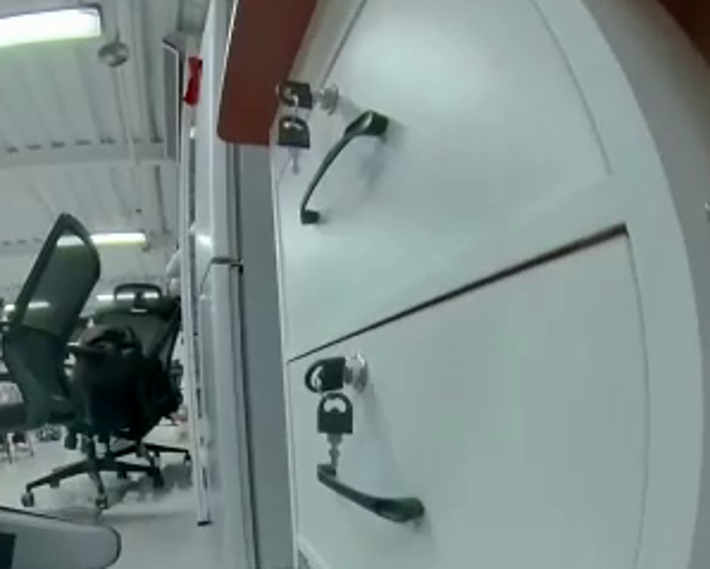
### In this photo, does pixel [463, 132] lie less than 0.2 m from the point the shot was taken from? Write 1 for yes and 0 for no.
1

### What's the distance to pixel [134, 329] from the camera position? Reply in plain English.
Depth: 1.54 m.

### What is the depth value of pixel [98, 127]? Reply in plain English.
Roughly 2.82 m from the viewpoint.

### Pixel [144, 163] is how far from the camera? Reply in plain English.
The camera is 3.19 m from pixel [144, 163].

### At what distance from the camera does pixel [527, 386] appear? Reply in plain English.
Maybe 0.10 m.

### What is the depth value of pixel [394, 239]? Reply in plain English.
Looks like 0.18 m.

